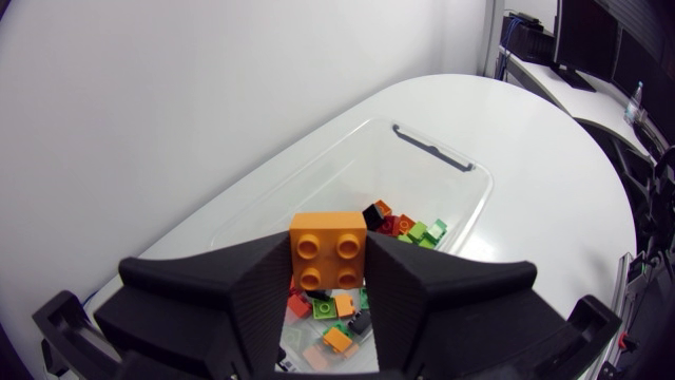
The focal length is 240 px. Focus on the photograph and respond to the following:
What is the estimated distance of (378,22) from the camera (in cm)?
56.7

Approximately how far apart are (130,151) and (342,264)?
0.435m

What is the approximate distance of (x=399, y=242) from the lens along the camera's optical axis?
8.2 centimetres

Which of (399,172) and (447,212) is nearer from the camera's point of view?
(399,172)

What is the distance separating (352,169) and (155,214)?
1.409ft

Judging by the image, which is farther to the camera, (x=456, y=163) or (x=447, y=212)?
(x=447, y=212)

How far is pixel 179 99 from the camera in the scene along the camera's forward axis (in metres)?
0.355

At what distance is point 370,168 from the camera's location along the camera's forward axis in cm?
35.6

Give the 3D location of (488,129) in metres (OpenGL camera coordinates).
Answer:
(0.432, 0.115, -0.529)

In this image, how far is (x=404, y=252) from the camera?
0.226ft

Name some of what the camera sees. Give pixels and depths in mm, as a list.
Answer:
- orange brick (329, 250): 98 mm

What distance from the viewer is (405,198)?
1.269 feet

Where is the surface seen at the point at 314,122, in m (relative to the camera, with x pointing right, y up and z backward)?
(-0.034, 0.129, -0.618)

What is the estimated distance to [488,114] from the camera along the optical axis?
569 millimetres

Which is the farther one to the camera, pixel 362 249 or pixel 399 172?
pixel 399 172

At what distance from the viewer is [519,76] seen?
0.891m

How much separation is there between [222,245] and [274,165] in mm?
332

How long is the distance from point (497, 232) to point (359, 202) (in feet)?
0.880
